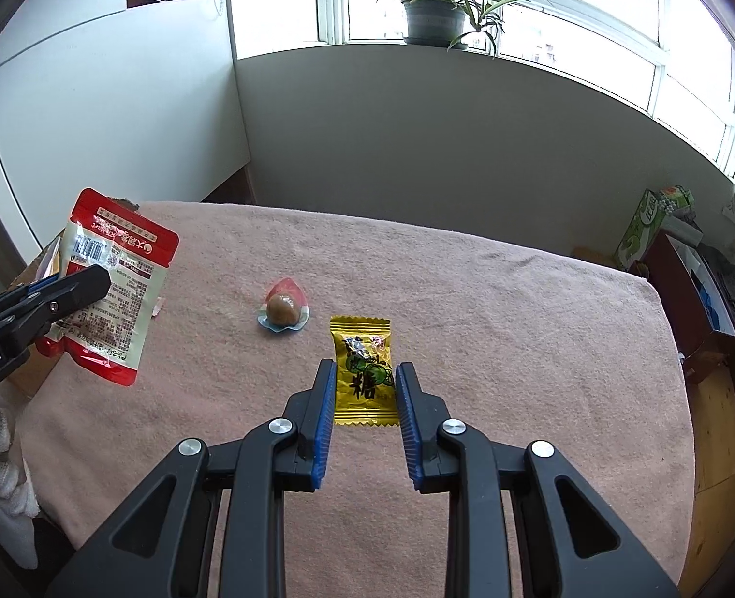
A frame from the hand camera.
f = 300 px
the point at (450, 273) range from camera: 10 inches
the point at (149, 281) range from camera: 5 inches
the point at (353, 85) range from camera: 22 inches
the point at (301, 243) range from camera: 11 inches
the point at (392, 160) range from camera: 26 inches
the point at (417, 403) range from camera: 4 inches
